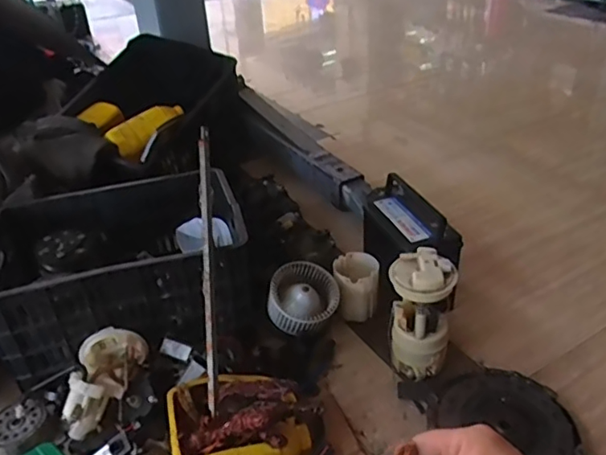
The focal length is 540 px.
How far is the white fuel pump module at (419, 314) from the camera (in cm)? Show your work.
Edge pixels: (419, 247), (419, 380)
Real span ≈ 25.4 cm
Span in pixels = 380 − 247 = 133 px
Distance = focal length × real span ÷ span in pixels = 540 × 25.4 ÷ 133 = 103.1 cm
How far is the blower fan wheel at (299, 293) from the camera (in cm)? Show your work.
Edge pixels: (297, 261), (297, 336)
Real span ≈ 15.8 cm
Span in pixels = 336 − 261 = 75 px
Distance = focal length × real span ÷ span in pixels = 540 × 15.8 ÷ 75 = 113.8 cm
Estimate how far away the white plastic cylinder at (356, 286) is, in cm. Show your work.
Edge pixels: (356, 251), (356, 322)
Real span ≈ 15.7 cm
Span in pixels = 322 − 251 = 71 px
Distance = focal length × real span ÷ span in pixels = 540 × 15.7 ÷ 71 = 119.4 cm
